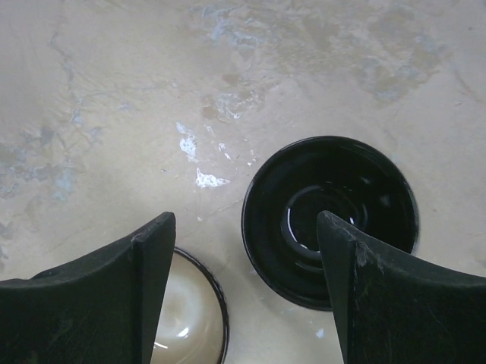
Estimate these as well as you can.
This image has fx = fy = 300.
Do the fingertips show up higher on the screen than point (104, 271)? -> yes
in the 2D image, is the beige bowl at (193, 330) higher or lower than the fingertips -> lower
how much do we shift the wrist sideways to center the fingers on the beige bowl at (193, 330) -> 4.1 centimeters left
